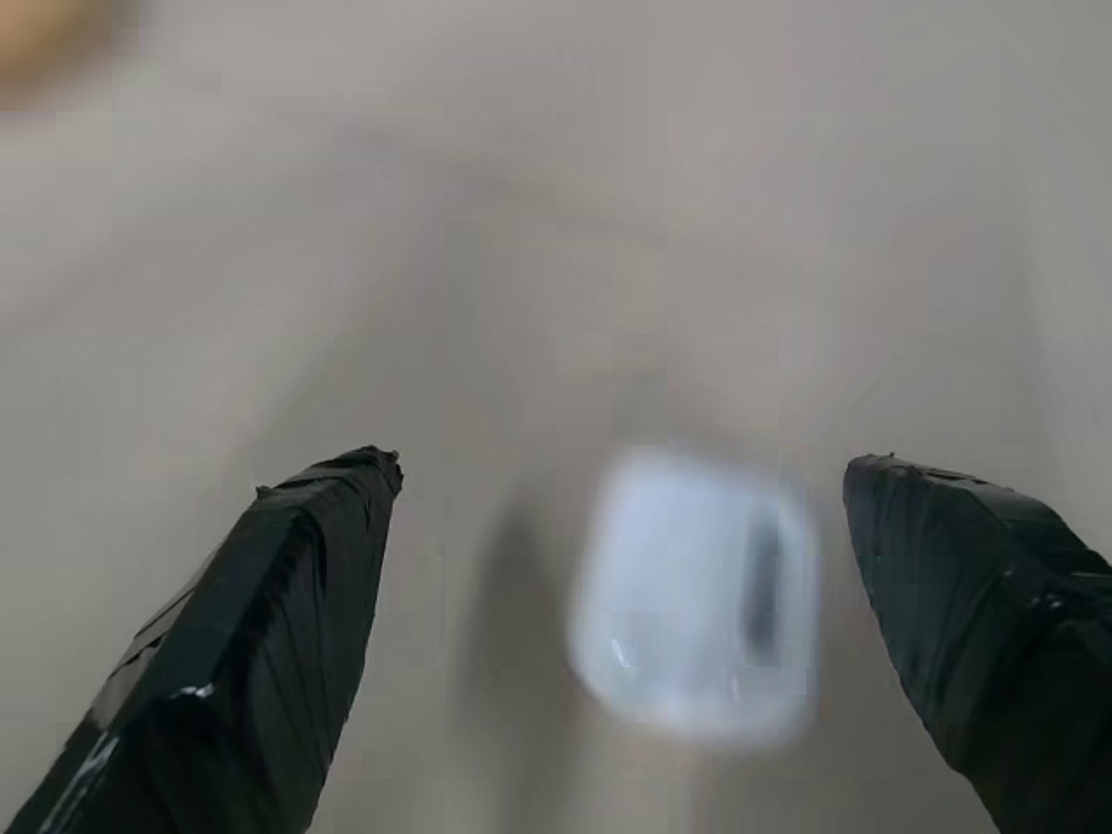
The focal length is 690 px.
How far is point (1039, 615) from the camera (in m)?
0.06
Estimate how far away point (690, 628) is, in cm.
12.9
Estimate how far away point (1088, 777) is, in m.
0.06
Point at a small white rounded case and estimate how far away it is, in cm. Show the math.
Location: (694, 591)
Endpoints: (673, 736), (737, 465)
Span in pixels = √((737 - 673)² + (736 - 465)²) = 278 px
Physical span ≈ 5.7 cm
Distance from the camera = focal length × physical span / span in pixels = 690 × 5.7 / 278 = 14.1 cm
